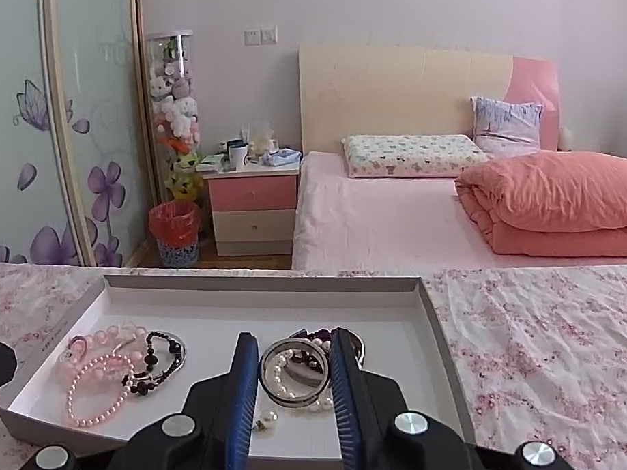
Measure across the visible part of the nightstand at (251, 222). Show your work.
Physical size: about 46.5 cm
Edges: (250, 164), (253, 255)
Apparent size = sqrt((253 - 250)^2 + (255 - 164)^2) = 91 px
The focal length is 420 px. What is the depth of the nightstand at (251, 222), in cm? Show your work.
Distance from the camera = focal length * physical size / apparent size = 420 * 46.5 / 91 = 214.6 cm
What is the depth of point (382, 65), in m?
2.037
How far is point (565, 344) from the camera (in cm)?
31.8
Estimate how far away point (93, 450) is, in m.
0.224
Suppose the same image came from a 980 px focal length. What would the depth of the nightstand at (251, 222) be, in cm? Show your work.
Distance from the camera = focal length * physical size / apparent size = 980 * 46.5 / 91 = 500.8 cm
